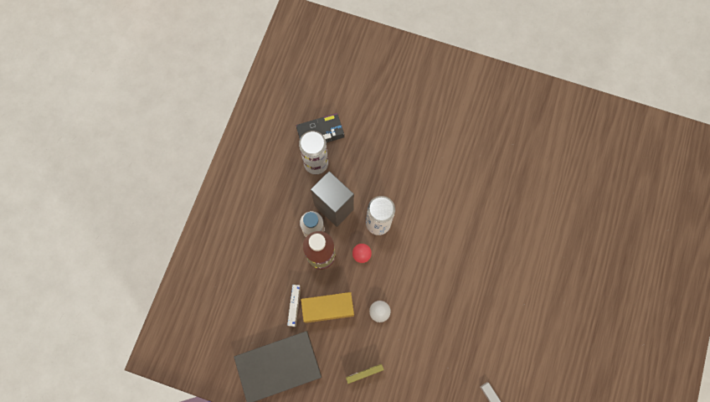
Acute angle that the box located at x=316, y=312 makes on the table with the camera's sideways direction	8°
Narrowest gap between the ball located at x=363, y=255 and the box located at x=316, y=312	6.7 cm
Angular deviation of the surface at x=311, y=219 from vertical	90°
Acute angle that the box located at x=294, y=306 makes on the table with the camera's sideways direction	84°
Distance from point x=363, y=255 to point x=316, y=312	15.2 cm
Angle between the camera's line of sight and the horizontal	76°
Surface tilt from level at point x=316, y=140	0°
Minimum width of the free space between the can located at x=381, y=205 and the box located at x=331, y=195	3.3 cm
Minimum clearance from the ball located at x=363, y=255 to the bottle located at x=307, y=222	7.3 cm
